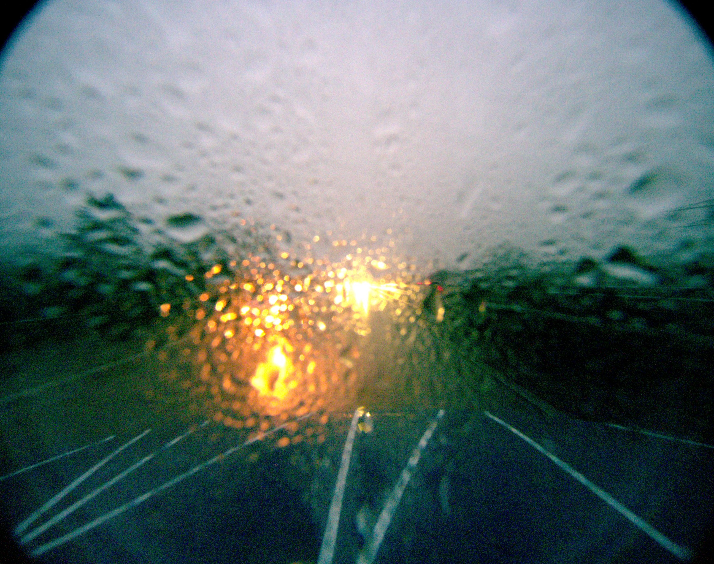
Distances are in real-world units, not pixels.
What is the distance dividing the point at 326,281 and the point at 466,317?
220 ft

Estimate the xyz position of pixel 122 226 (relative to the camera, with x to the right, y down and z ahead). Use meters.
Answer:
(-38.18, -9.37, 40.64)

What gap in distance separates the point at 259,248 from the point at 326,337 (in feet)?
101

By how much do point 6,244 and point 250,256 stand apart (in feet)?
76.9

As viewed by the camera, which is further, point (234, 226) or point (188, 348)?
point (234, 226)

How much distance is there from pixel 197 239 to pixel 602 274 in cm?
3674

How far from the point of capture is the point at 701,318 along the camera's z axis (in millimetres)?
2519

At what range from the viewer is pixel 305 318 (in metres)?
11.9

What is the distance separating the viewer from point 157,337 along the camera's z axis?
8579 mm

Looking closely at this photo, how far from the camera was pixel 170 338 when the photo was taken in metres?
8.05

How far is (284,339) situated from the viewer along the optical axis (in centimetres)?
751

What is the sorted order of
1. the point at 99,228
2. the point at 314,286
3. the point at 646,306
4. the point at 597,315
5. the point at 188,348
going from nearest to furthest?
the point at 597,315 → the point at 646,306 → the point at 188,348 → the point at 99,228 → the point at 314,286

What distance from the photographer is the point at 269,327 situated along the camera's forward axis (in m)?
8.75

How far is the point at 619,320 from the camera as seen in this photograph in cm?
332

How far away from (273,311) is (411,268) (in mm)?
6540

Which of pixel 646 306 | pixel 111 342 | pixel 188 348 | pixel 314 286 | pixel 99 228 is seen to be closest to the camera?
pixel 646 306

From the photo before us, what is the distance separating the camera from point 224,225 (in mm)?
36222

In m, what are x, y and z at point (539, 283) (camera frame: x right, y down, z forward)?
(20.85, -0.19, 28.83)

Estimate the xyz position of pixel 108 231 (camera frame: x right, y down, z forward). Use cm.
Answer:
(-3857, -827, 3866)

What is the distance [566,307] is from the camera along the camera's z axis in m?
4.10

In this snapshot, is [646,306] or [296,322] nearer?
[646,306]

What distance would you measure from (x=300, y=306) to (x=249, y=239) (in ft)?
105

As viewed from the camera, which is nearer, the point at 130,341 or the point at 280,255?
the point at 130,341
